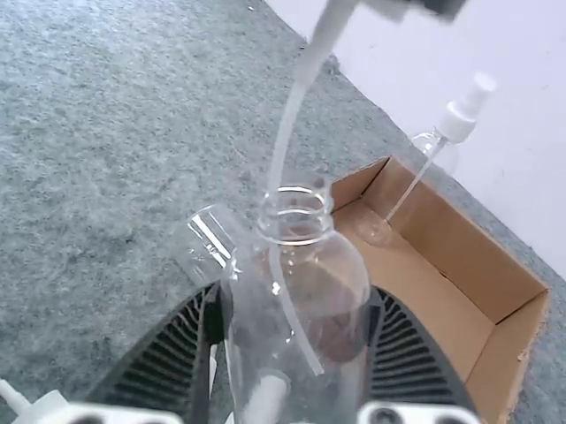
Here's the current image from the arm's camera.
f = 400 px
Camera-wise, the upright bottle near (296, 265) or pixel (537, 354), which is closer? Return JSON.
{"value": "upright bottle near (296, 265)"}

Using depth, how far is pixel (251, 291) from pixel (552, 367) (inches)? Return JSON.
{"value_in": 12.1}

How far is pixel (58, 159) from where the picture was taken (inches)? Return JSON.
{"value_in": 10.2}

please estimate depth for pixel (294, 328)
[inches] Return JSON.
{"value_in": 4.4}

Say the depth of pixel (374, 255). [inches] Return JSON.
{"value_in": 12.5}

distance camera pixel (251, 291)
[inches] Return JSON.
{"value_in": 4.5}

